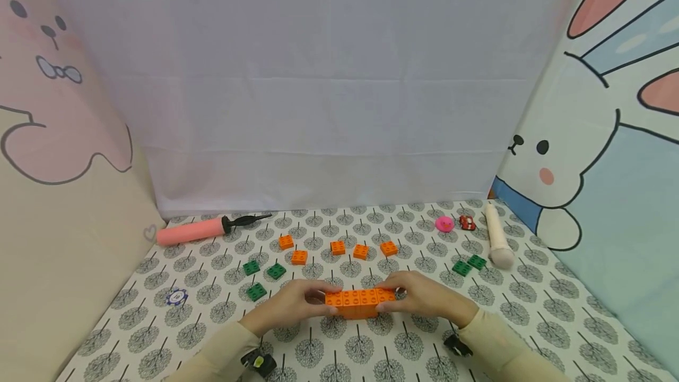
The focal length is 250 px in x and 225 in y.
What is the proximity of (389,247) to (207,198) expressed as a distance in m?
0.522

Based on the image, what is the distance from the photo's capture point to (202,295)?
539 millimetres

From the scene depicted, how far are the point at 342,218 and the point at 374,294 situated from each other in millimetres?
295

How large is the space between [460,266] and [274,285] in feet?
1.383

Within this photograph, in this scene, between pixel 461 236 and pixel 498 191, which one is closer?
pixel 461 236

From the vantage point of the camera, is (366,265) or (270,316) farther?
(366,265)

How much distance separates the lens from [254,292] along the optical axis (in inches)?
20.92

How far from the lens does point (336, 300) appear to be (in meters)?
0.456

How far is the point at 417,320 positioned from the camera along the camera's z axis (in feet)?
1.600

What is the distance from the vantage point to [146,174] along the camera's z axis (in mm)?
681

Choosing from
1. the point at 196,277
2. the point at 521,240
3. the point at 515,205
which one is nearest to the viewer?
the point at 196,277

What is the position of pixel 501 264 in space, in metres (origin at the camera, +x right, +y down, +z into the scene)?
(0.356, 0.180, 0.562)

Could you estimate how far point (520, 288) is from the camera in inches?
21.07

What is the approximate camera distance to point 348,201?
76.4 cm

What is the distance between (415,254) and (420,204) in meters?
0.205

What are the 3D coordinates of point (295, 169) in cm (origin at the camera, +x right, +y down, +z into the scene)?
(-12.3, -6.5, 68.4)

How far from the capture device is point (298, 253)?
1.976ft

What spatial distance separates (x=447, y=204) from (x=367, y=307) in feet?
1.443

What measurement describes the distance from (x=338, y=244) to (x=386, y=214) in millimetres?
191

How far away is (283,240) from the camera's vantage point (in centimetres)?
64.5

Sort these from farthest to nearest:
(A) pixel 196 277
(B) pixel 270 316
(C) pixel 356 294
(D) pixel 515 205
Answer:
(D) pixel 515 205, (A) pixel 196 277, (C) pixel 356 294, (B) pixel 270 316

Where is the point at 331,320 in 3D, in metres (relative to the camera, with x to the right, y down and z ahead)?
(-0.018, 0.278, 0.491)
